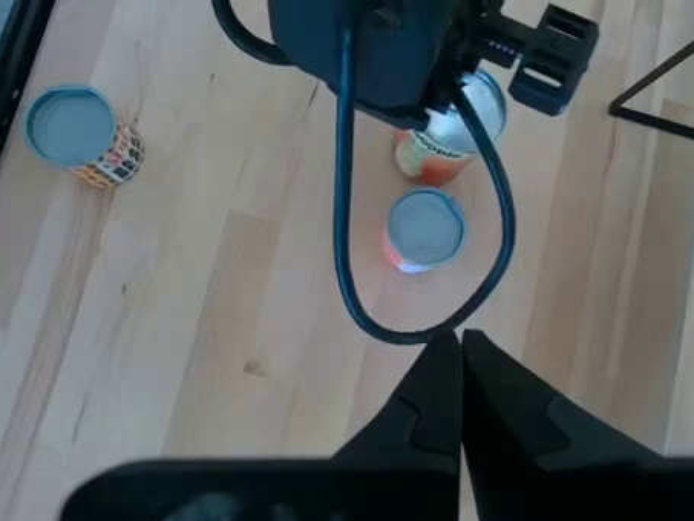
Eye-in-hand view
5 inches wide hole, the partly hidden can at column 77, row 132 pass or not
Yes.
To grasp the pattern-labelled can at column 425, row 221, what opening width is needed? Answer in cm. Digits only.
6.5
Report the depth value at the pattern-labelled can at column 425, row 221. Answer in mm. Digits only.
396
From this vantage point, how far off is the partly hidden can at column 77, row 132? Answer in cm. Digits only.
36.5
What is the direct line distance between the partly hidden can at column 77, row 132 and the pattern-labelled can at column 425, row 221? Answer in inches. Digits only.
10.7
